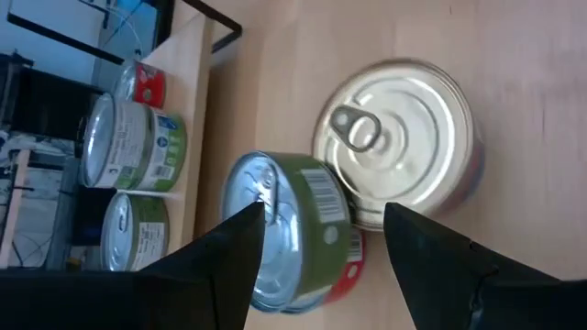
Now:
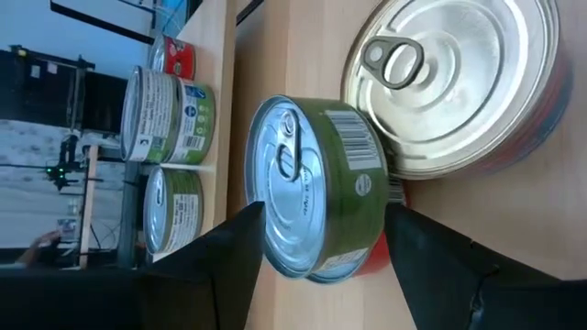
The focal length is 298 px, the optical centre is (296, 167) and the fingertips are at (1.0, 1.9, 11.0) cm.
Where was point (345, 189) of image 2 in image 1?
[317, 238]
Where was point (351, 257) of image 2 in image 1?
[318, 293]
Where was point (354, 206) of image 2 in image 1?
[323, 252]
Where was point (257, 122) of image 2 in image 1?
[236, 168]
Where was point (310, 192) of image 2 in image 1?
[286, 238]
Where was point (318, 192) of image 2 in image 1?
[293, 240]
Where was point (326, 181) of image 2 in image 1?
[301, 232]
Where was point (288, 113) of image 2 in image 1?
[267, 167]
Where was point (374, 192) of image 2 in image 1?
[339, 241]
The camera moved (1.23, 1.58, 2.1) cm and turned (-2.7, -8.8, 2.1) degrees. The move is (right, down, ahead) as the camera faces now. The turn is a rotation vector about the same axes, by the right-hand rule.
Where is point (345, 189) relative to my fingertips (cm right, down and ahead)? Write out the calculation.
Same point in image 1: (317, 238)
Lens distortion: small
Without the rotation = (317, 238) rotated by (2.7, 8.8, -2.1) degrees = (366, 223)
Parallax in y = 223 − 189 = 34 px
Pixels from centre = 223 − 167 = 56 px
Depth = (focal length × move down − pixels from centre × move ahead) / parallax = (298 × 1.58 − 56 × 2.1) / 34 = (470.84 − 117.6) / 34 = 353.24 / 34 = 10.4 cm
Right of the camera = (x − centre x) × depth / focal length = (345 − 296) × 10.4 / 298 = 1.7 cm
Down from the camera = (y − centre y) × depth / focal length = (189 − 167) × 10.4 / 298 = 0.8 cm
From the fingertips = (right, down, depth) − fingertips = (1.7, 0.8, 10.4) − (1.0, 1.9, 11.0) = (0.7, -1.1, -0.6) cm
Is that point where the fingertips would close? maybe
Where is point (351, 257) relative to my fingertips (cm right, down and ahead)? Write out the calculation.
Same point in image 1: (318, 293)
Lens distortion: small
Without the rotation = (318, 293) rotated by (2.7, 8.8, -2.1) degrees = (368, 278)
Parallax in y = 278 − 257 = 21 px
Pixels from centre = 278 − 167 = 111 px
Depth = (focal length × move down − pixels from centre × move ahead) / parallax = (298 × 1.58 − 111 × 2.1) / 21 = (470.84 − 233.1) / 21 = 237.74 / 21 = 11.3 cm
Right of the camera = (x − centre x) × depth / focal length = (351 − 296) × 11.3 / 298 = 2.1 cm
Down from the camera = (y − centre y) × depth / focal length = (257 − 167) × 11.3 / 298 = 3.4 cm
From the fingertips = (right, down, depth) − fingertips = (2.1, 3.4, 11.3) − (1.0, 1.9, 11.0) = (1.1, 1.5, 0.3) cm
Is that point where the fingertips would close? maybe
